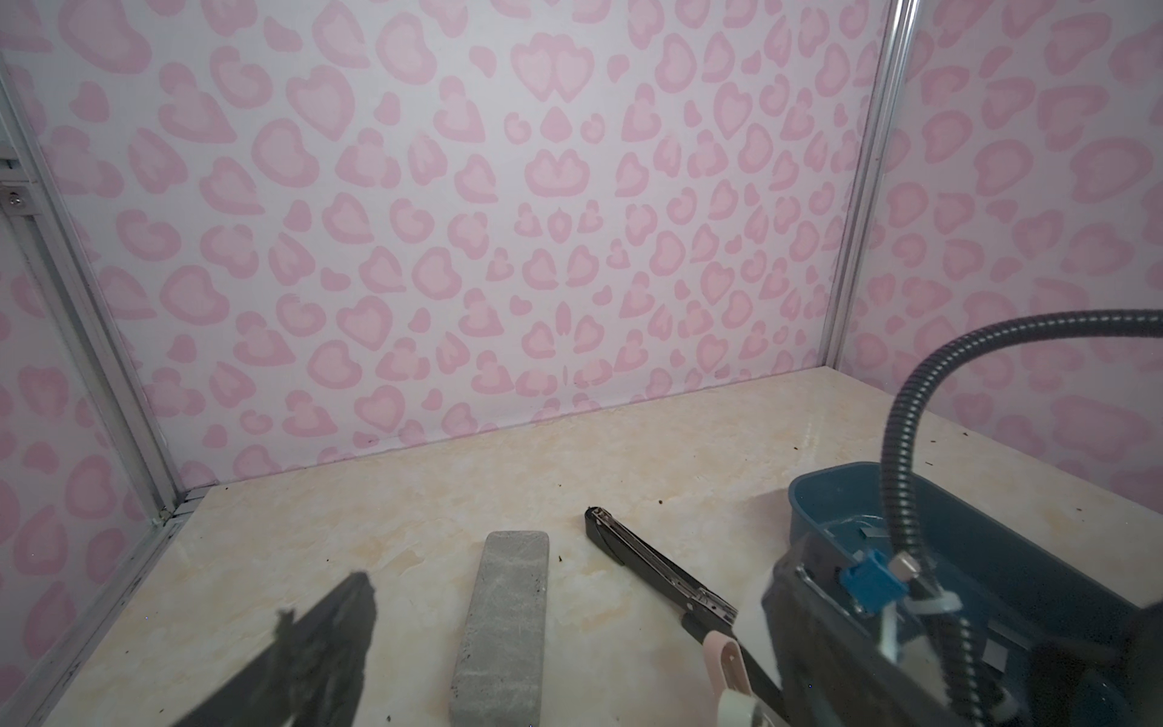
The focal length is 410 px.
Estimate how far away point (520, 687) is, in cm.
29.5
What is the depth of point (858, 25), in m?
0.684
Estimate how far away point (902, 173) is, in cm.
72.8
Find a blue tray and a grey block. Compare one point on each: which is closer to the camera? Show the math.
Blue tray: at (1019, 592), depth ≈ 35.9 cm
Grey block: at (503, 644), depth ≈ 32.2 cm
Compare the depths: 32.2 < 35.9
Closer: grey block
